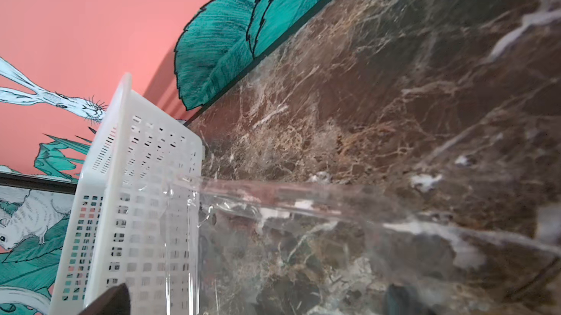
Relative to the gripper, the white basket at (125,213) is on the left.
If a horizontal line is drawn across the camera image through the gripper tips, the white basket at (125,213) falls above it.
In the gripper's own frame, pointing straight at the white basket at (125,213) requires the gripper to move down.
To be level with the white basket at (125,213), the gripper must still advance 110mm.
